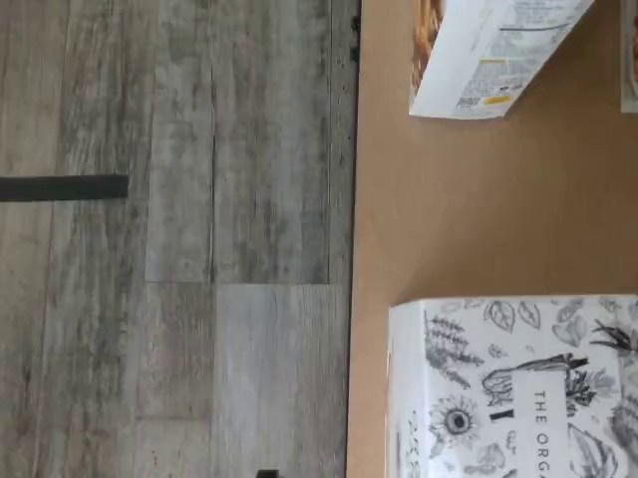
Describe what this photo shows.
The view looks down on a brown surface on the right, with some printed packages resting on it. To the left is a floor of weathered grey wood-look planks, with a dark strip coming in from the left edge.
what is distance between the spot at pixel (142, 346) and the tan board at (439, 229)
I need it in cm.
22.9
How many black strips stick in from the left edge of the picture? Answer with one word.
One
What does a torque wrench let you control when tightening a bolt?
How much turning force is applied
Range to the spot at pixel (563, 103) (cm)?
37.0
What distance is the tan board at (439, 229) from the camera at (cm)?
36.4
what depth is the spot at pixel (142, 346) at
I need it in cm.
43.5
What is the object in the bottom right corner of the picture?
A white box with black plant drawings
